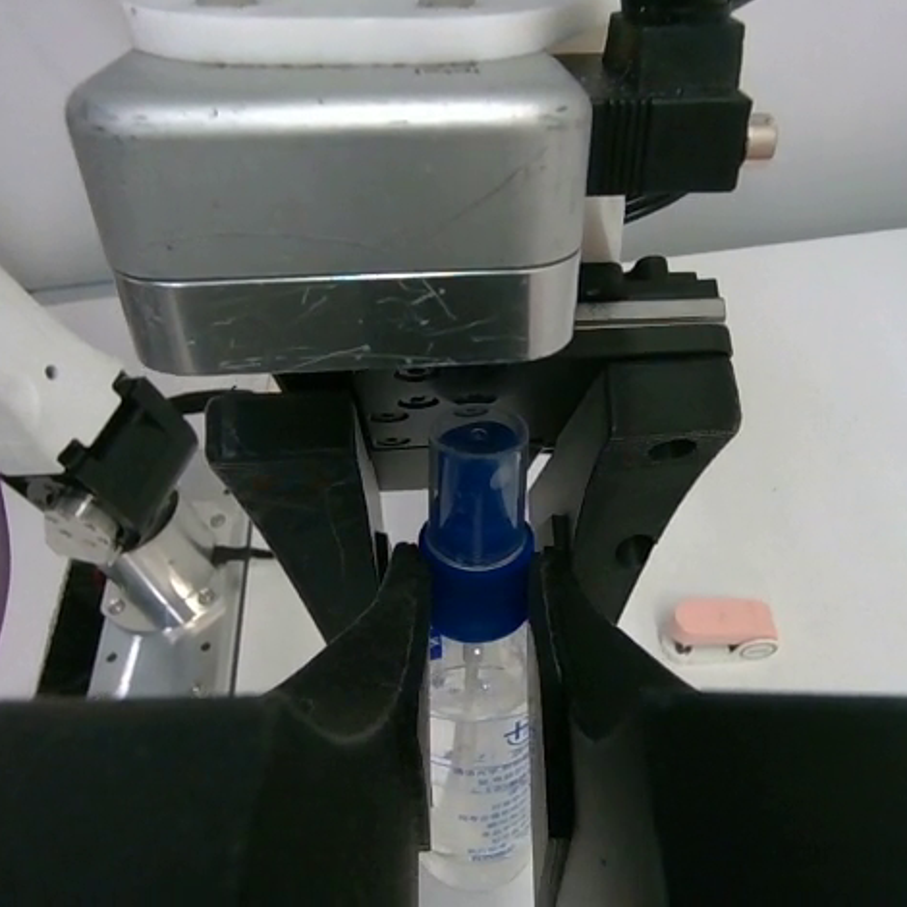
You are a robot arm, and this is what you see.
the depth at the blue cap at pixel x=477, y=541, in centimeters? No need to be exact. 13 centimeters
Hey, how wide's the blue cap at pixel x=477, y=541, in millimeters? 18 millimeters
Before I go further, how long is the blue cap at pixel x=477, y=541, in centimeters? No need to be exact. 4 centimeters
